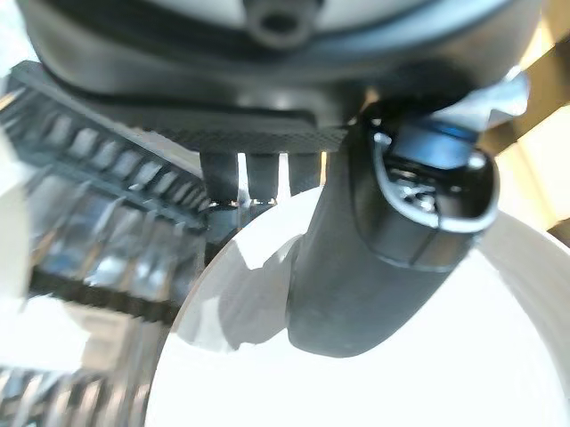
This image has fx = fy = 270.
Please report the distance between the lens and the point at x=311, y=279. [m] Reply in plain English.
About 0.077 meters from the camera.
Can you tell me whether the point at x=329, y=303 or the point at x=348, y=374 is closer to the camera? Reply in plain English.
Pretty sure it's the point at x=329, y=303.
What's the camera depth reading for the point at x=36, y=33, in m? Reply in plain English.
That's 0.043 meters.
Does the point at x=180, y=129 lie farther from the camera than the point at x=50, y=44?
Yes
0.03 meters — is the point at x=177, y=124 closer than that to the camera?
No
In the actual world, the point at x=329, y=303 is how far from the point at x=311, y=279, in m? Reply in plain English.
Somewhere around 0.008 meters.
